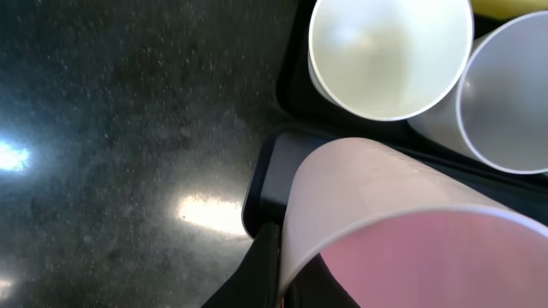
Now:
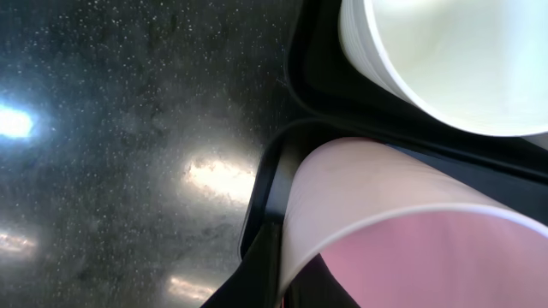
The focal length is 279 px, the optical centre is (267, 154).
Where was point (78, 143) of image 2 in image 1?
[123, 146]
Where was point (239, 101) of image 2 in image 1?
[242, 116]
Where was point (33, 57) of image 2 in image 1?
[100, 86]
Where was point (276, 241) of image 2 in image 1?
on the gripper
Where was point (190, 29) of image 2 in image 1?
[211, 68]
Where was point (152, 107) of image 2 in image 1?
[181, 120]
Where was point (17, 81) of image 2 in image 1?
[85, 101]
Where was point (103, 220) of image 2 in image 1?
[135, 206]
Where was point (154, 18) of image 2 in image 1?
[187, 61]
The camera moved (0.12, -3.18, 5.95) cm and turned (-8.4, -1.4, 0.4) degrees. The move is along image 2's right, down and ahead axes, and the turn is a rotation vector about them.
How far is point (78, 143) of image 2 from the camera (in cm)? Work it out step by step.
Match in image 1: (123, 146)
Lens distortion: small
With the camera's turn undone = (123, 146) rotated by (8.4, 1.4, -0.4) degrees = (129, 106)
Parallax in x = 129 - 78 = 51 px
Pixels from centre = 129 - 267 = -138 px
Depth = (focal length * move right - pixels from centre * move ahead) / parallax = (279 * 0.12 - (-138) * 5.95) / 51 = (33.48 - (-821.1)) / 51 = 854.58 / 51 = 16.8 cm
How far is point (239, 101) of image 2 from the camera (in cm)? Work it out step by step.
Match in image 1: (242, 116)
Lens distortion: small
With the camera's turn undone = (242, 116) rotated by (8.4, 1.4, -0.4) degrees = (248, 73)
Parallax in y = 73 - 101 = -28 px
Pixels from centre = 73 - 154 = -81 px
Depth = (focal length * move down - pixels from centre * move ahead) / parallax = (279 * (-3.18) - (-81) * 5.95) / (-28) = (-887.22 - (-481.95)) / (-28) = -405.27 / (-28) = 14.5 cm
